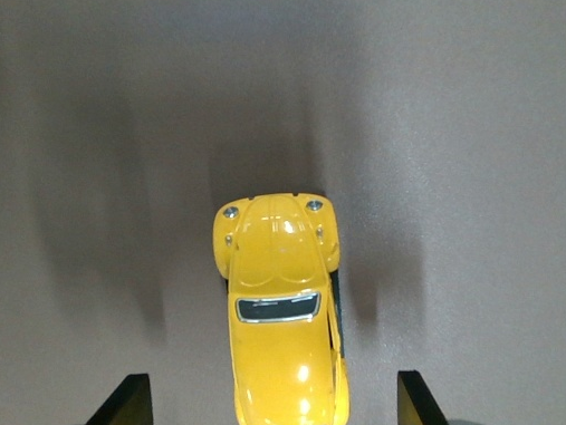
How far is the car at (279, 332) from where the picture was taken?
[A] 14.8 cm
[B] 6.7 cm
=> A
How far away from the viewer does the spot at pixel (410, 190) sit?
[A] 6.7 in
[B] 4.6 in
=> A
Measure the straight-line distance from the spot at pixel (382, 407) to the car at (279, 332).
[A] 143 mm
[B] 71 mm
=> B
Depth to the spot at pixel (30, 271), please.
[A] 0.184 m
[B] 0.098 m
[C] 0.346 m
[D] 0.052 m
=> A
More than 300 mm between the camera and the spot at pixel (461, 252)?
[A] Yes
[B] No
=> B
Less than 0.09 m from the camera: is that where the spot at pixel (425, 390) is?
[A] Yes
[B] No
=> B
